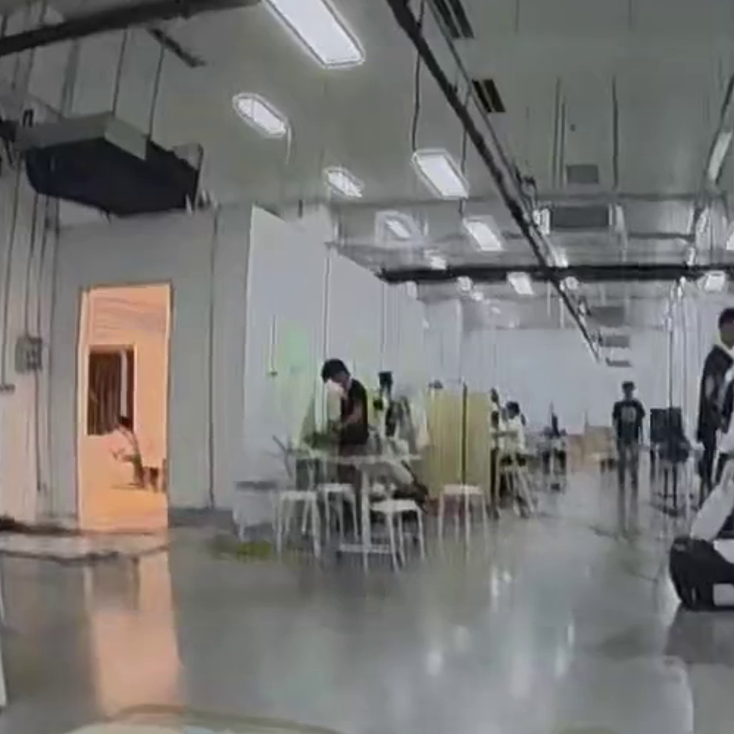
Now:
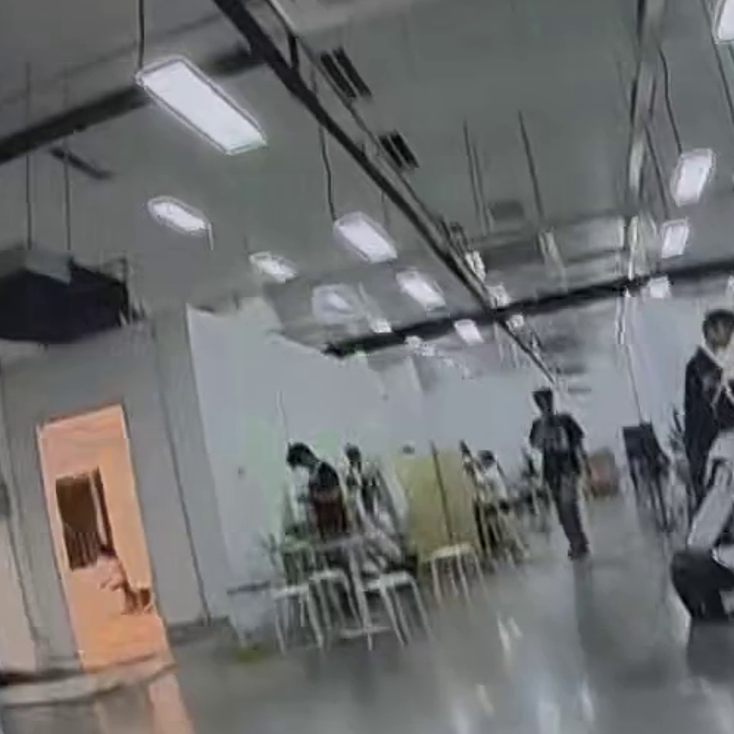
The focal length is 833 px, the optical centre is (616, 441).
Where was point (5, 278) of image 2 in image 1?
[80, 143]
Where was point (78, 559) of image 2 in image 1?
[97, 426]
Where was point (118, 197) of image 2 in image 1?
[206, 87]
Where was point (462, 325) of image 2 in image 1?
[516, 277]
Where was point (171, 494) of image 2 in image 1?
[200, 382]
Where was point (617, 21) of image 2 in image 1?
[727, 15]
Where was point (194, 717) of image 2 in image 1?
[179, 597]
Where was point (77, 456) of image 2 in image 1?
[116, 327]
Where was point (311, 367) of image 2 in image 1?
[361, 287]
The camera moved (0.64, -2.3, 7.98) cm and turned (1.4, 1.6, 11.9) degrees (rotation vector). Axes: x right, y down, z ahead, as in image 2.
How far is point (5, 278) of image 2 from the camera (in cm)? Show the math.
In image 1: (80, 143)
Lens distortion: too large to triangulate
Depth ≈ 544.8 cm
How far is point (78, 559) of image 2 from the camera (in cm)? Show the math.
In image 1: (97, 426)
Lens distortion: too large to triangulate
Depth ≈ 657.6 cm
